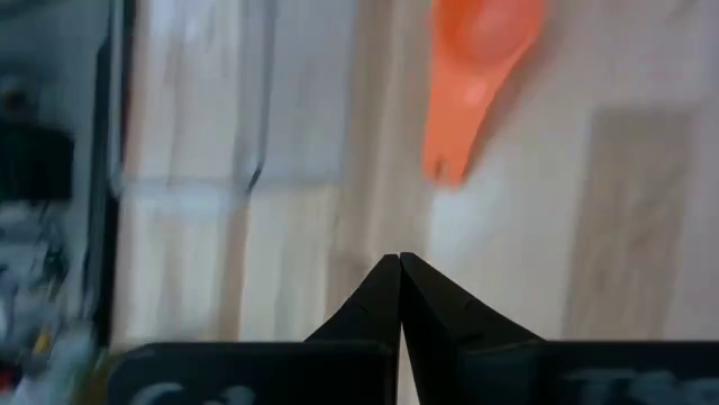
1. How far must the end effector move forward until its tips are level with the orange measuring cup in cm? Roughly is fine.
About 16 centimeters
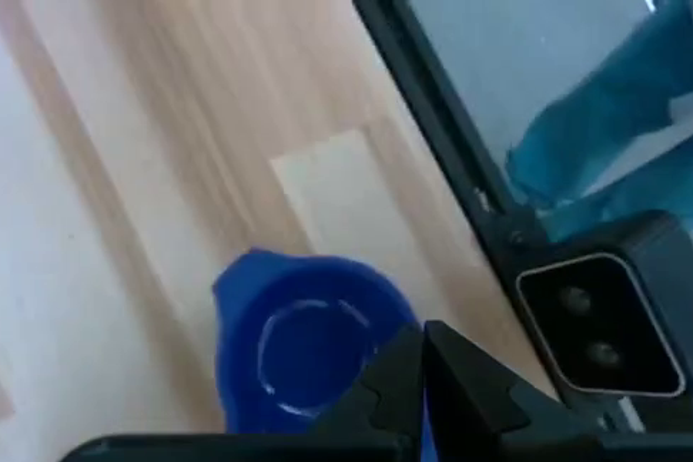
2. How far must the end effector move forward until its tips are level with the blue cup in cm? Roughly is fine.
About 2 centimeters
